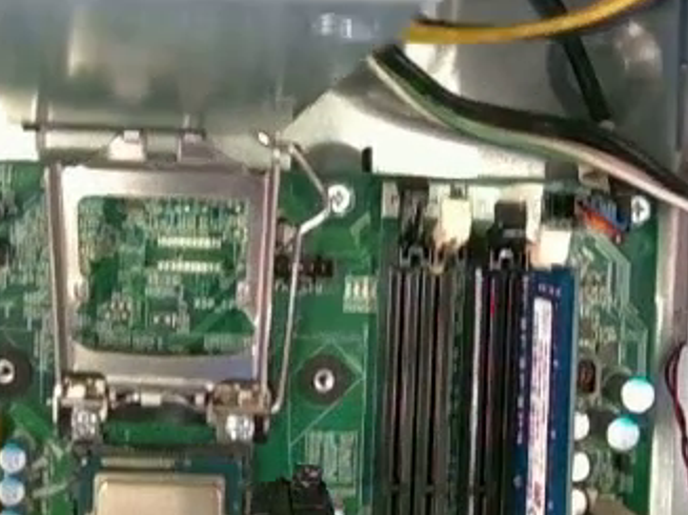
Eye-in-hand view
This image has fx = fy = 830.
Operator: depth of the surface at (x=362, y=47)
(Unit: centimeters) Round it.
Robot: Its depth is about 8 centimeters.
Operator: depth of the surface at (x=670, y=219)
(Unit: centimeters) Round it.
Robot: Its depth is about 22 centimeters.
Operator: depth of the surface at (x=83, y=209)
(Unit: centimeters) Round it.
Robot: Its depth is about 19 centimeters.
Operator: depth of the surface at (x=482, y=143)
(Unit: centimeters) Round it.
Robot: Its depth is about 21 centimeters.
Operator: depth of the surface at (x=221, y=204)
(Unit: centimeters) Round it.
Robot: Its depth is about 20 centimeters.
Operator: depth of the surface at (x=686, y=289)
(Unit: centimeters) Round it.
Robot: Its depth is about 23 centimeters.
